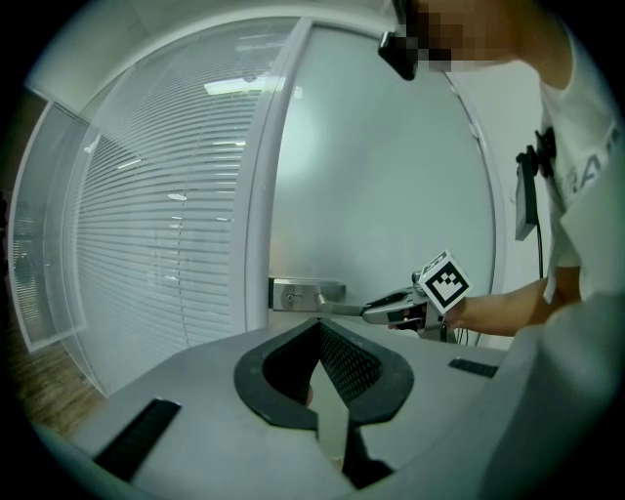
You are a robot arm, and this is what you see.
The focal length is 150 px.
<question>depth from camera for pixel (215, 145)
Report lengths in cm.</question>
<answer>25.3 cm</answer>
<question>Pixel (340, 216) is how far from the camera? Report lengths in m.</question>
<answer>0.344 m</answer>
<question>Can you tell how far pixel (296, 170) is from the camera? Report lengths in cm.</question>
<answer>32.7 cm</answer>
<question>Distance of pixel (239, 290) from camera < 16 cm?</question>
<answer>No</answer>
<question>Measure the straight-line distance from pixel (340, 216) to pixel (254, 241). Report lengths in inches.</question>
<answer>8.0 in</answer>
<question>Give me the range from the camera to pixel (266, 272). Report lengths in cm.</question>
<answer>28.1 cm</answer>
